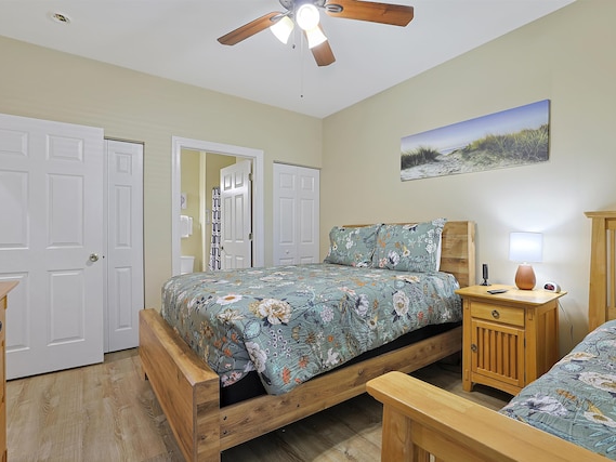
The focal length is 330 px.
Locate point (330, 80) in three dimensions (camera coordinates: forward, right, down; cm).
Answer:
(348, 25, -159)

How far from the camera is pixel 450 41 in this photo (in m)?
2.74

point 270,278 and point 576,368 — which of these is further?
point 270,278

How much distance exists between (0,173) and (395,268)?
326 centimetres

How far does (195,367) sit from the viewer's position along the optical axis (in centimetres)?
152

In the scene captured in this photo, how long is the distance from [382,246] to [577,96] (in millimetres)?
1804

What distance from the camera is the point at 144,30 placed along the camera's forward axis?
2708 mm

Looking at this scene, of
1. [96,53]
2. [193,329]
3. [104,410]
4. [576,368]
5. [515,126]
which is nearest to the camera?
[576,368]

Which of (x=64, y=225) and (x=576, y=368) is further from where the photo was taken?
(x=64, y=225)

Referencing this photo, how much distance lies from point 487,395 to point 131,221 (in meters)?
3.44

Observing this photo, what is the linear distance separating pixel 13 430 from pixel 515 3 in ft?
13.9

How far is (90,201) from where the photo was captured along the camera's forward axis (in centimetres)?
299

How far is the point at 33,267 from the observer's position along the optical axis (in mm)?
2778

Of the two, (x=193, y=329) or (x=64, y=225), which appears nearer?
(x=193, y=329)

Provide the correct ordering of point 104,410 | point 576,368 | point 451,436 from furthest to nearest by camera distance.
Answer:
1. point 104,410
2. point 576,368
3. point 451,436

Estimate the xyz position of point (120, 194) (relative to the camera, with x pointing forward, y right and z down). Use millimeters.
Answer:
(3311, -1824, -360)

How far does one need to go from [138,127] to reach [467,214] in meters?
3.29

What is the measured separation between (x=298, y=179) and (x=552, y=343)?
3.29 metres

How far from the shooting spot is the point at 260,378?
1.57 m

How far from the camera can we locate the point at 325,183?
15.2ft

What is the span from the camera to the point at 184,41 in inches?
112

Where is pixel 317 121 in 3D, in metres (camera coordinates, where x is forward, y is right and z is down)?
(4.64, 0.15, -1.54)

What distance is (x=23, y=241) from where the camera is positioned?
2759 millimetres
